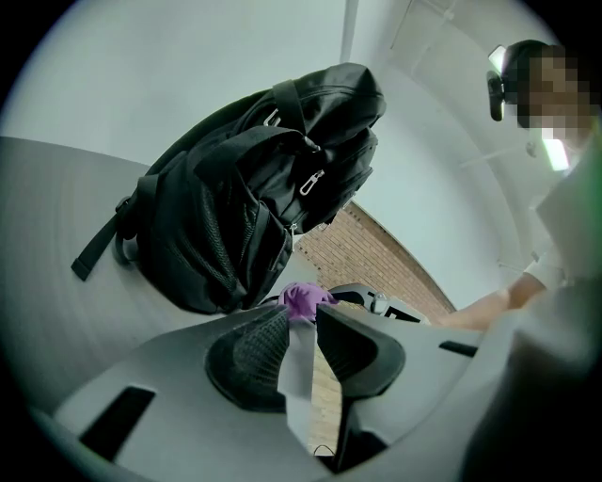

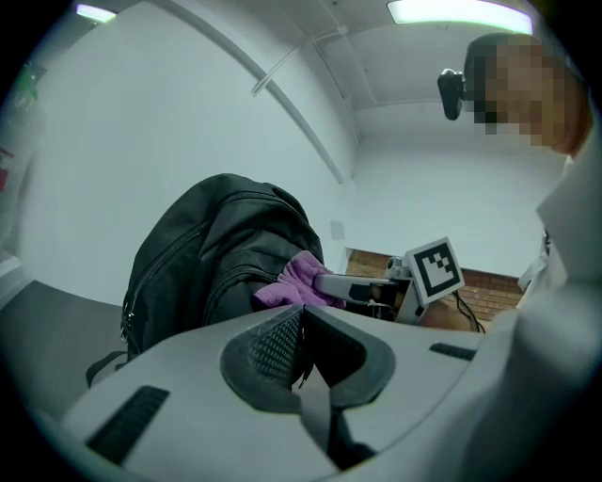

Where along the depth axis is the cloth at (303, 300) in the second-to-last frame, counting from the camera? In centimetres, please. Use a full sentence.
From the look of it, the cloth at (303, 300) in the second-to-last frame is 26.8 centimetres from the camera.
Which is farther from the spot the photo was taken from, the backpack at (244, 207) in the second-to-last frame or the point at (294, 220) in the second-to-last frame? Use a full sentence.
Measured from the camera, the farther of the backpack at (244, 207) in the second-to-last frame and the point at (294, 220) in the second-to-last frame is the point at (294, 220) in the second-to-last frame.
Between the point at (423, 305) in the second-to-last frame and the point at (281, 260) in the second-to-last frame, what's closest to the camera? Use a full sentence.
Weighing the point at (423, 305) in the second-to-last frame against the point at (281, 260) in the second-to-last frame for camera distance, the nearer is the point at (281, 260) in the second-to-last frame.
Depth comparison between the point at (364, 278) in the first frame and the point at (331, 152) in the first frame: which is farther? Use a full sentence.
Of the point at (364, 278) in the first frame and the point at (331, 152) in the first frame, the camera is farther from the point at (364, 278) in the first frame.
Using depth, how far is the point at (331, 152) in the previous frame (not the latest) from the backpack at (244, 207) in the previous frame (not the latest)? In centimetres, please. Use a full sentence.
The estimated distance from the backpack at (244, 207) in the previous frame (not the latest) to the point at (331, 152) in the previous frame (not the latest) is 14.8 centimetres.
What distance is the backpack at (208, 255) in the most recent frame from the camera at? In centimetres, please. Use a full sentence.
The estimated depth of the backpack at (208, 255) in the most recent frame from the camera is 12.4 centimetres.
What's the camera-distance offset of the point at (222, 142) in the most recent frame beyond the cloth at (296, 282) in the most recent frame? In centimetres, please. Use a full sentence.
Depth-wise, the point at (222, 142) in the most recent frame exceeds the cloth at (296, 282) in the most recent frame by 37.5 centimetres.
